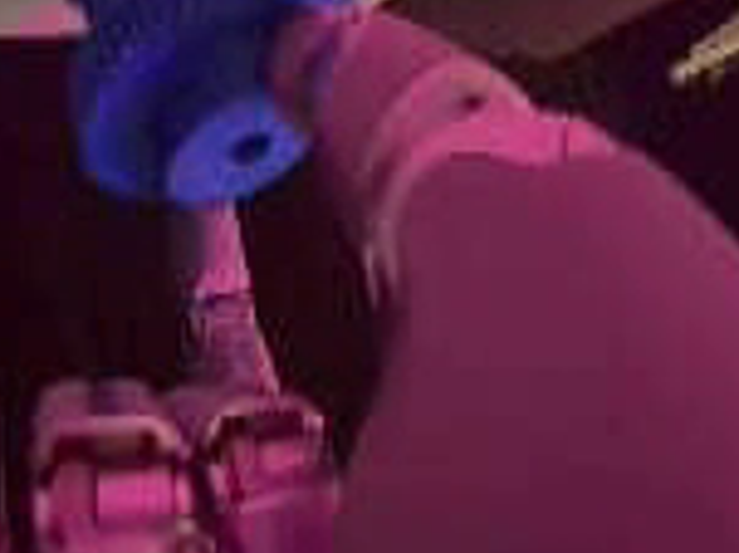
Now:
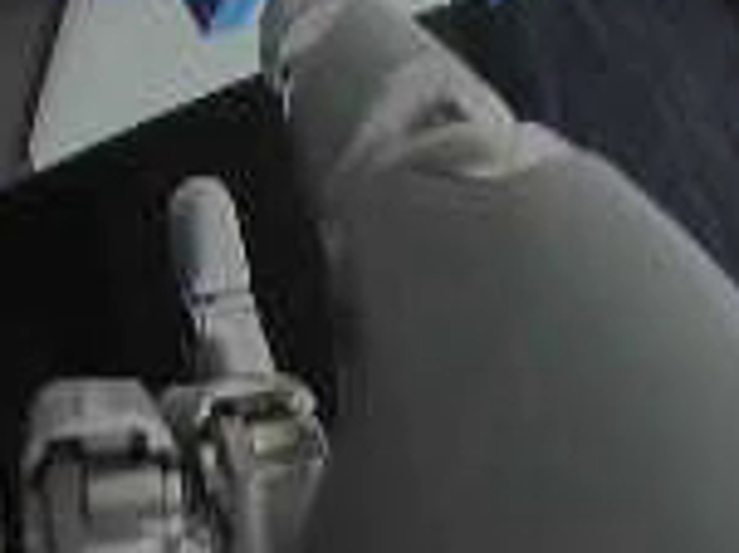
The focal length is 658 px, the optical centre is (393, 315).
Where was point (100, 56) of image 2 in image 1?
out of view
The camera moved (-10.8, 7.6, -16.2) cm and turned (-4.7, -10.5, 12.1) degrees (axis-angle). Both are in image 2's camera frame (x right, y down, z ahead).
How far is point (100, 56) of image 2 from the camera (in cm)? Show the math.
In image 1: out of view, so can't triangulate
Depth by eye ≈ 15.8 cm
